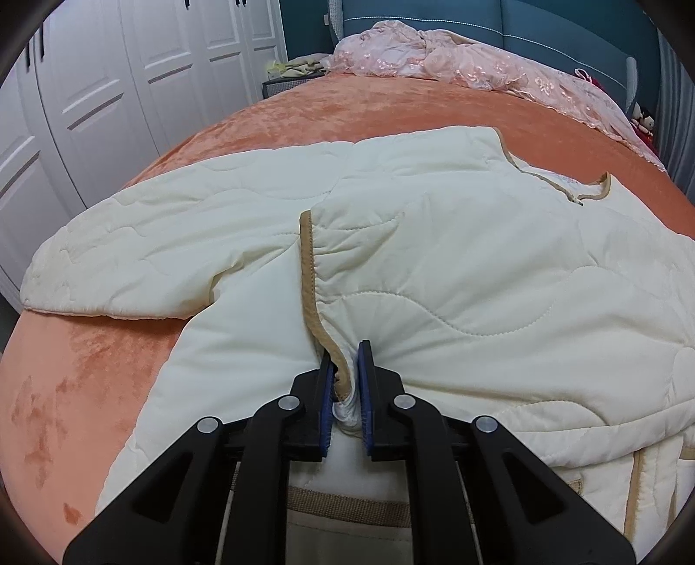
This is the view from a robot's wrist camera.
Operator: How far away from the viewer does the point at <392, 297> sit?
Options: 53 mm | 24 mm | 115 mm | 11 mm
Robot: 115 mm
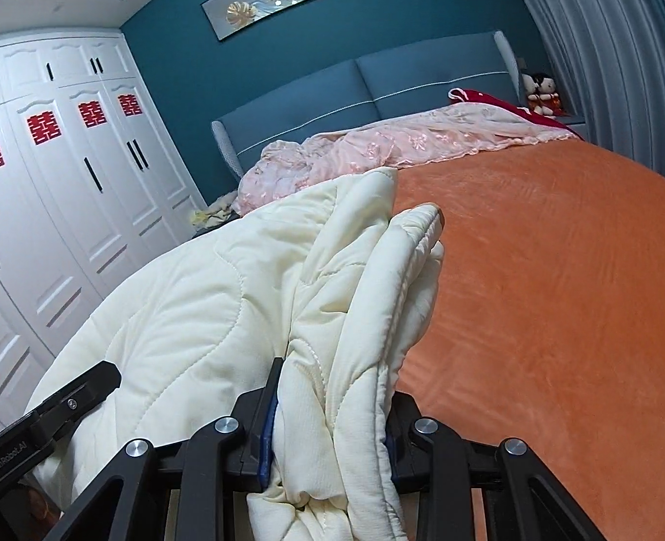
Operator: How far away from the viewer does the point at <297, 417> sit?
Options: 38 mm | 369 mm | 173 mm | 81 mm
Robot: 81 mm
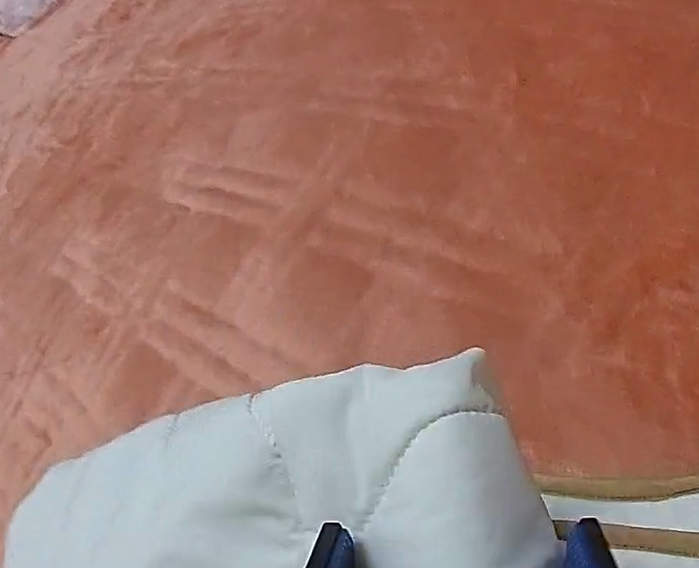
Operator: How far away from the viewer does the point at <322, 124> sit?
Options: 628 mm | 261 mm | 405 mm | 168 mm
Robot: 405 mm
